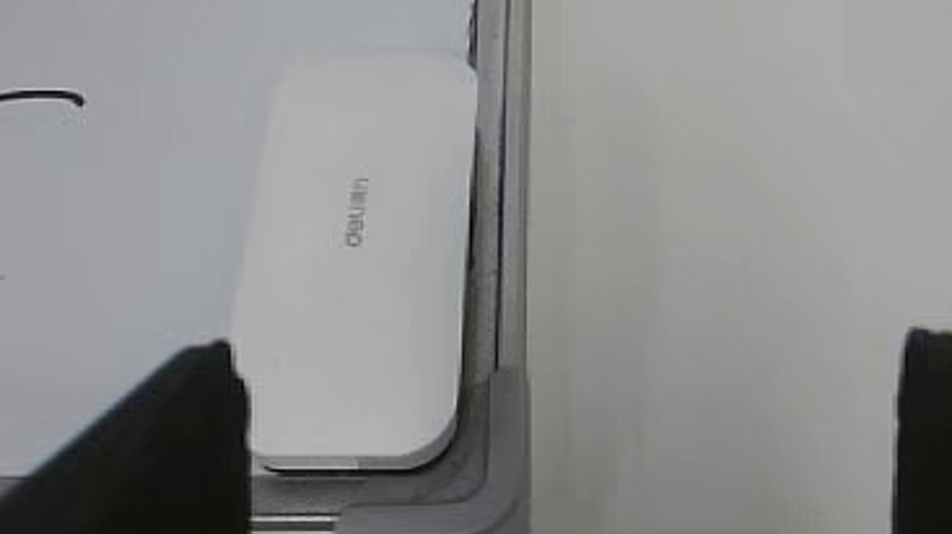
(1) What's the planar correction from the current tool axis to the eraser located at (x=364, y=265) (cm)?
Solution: Go 5.2 centimetres left and 9.4 centimetres down.
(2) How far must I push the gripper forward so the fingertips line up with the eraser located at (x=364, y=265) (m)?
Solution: 0.201 metres more.
